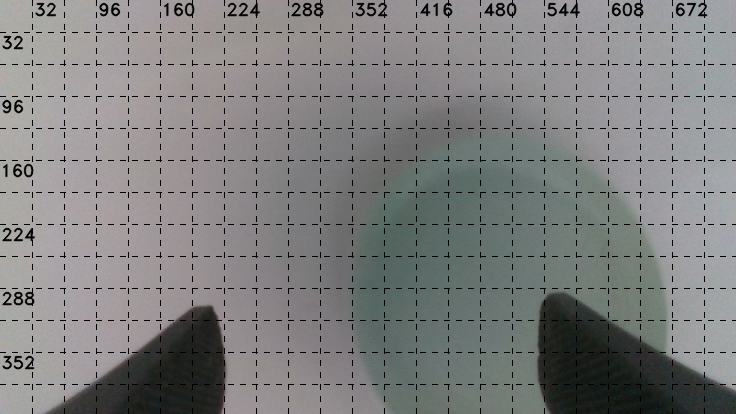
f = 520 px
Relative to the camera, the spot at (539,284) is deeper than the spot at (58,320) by 2 inches.
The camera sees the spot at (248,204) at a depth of 12 inches.
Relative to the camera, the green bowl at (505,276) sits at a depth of 13 inches.
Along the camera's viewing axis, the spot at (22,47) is 12 inches out.
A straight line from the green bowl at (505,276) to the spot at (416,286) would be 2 inches long.
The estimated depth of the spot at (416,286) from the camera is 12 inches.
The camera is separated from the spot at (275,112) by 13 inches.
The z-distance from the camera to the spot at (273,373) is 11 inches.
